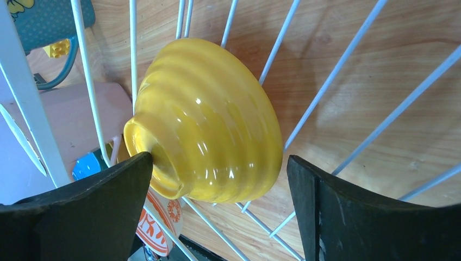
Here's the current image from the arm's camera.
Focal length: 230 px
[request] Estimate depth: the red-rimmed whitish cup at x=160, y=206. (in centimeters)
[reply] 25.5
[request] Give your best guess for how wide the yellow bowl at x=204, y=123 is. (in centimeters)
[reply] 8.5
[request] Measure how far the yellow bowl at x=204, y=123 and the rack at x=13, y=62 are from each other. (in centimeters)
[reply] 9.0
